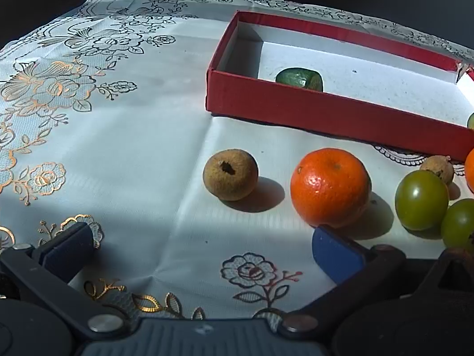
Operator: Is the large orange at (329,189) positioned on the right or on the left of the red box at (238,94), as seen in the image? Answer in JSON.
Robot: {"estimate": "right"}
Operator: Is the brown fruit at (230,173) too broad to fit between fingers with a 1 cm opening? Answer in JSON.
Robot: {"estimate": true}
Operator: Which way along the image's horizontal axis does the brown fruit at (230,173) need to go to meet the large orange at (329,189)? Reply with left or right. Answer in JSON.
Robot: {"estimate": "right"}
